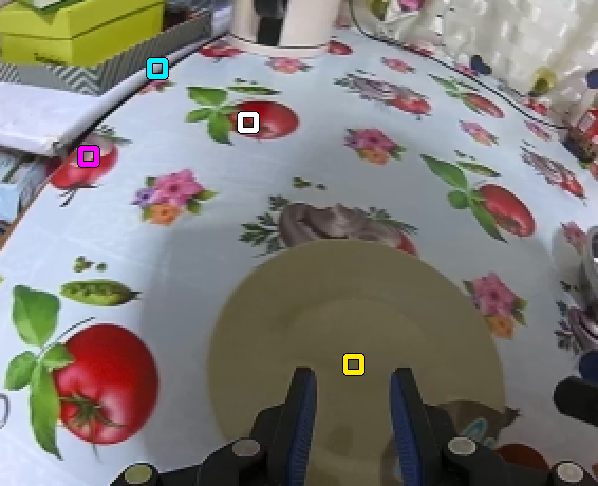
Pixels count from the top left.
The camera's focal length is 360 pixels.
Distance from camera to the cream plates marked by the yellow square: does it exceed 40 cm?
nope
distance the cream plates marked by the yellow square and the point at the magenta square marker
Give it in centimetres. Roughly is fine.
about 26 cm
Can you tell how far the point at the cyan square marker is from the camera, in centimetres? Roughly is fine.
about 38 cm
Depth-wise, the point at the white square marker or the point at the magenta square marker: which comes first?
the point at the magenta square marker
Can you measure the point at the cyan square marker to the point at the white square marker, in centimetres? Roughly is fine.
about 18 cm
